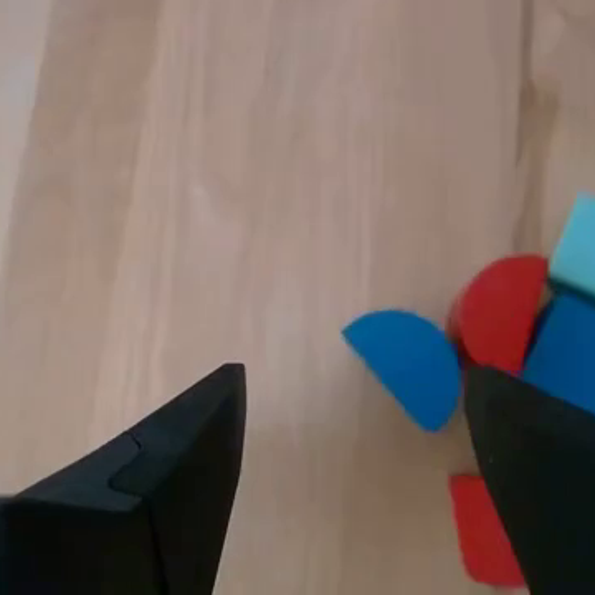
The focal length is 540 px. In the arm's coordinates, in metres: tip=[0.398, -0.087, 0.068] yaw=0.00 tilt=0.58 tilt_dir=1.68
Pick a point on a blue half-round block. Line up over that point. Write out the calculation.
Blue half-round block: pixel (400, 344)
Spot straight below the gripper: (350, 408)
Gap right in the image ~ 0.014 m
Gap up in the image ~ 0.017 m
Image right, in the arm's axes = (cos(yaw), sin(yaw)) = (cos(0.00), sin(0.00)) = (1.000, 0.000)
Image up, in the arm's axes = (-sin(yaw), cos(yaw)) = (0.000, 1.000)
Move = gap right * image right + gap up * image up = 0.014 * (1.000, 0.000) + 0.017 * (0.000, 1.000) = (0.014, 0.017) m
Target = tip + move = (0.398, -0.087) + (0.014, 0.017) = (0.412, -0.070) m
Length of the move = sqrt(0.014**2 + 0.017**2) = 0.022 m
Lined up before the move (within 0.02 m)? 0.022 >= 0.02, so no
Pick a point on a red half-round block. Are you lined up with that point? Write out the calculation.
Red half-round block: pixel (495, 306)
Spot straight below the gripper: (350, 408)
Gap right in the image ~ 0.040 m
Gap up in the image ~ 0.027 m
Image right, in the arm's axes = (cos(yaw), sin(yaw)) = (cos(0.00), sin(0.00)) = (1.000, 0.000)
Image up, in the arm's axes = (-sin(yaw), cos(yaw)) = (0.000, 1.000)
Move = gap right * image right + gap up * image up = 0.040 * (1.000, 0.000) + 0.027 * (0.000, 1.000) = (0.040, 0.027) m
Target = tip + move = (0.398, -0.087) + (0.040, 0.027) = (0.438, -0.060) m
Length of the move = sqrt(0.040**2 + 0.027**2) = 0.048 m
Lined up (within 0.02 m)? 0.048 >= 0.02, so no
